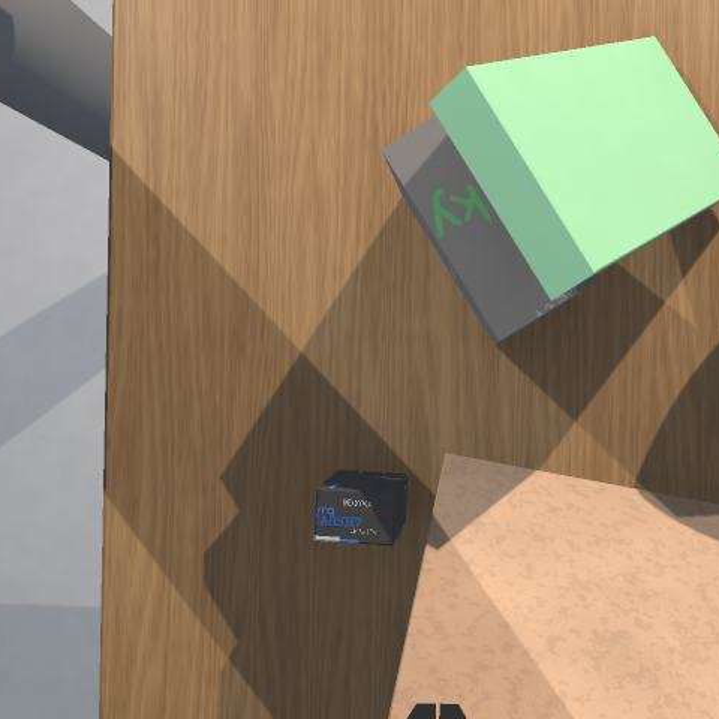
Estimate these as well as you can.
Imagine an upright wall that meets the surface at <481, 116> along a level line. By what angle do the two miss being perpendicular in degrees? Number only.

40

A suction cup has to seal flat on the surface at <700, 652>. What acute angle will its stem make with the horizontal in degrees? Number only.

25

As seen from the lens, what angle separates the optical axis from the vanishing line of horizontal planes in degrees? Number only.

82

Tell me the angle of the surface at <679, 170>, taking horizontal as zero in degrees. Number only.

50

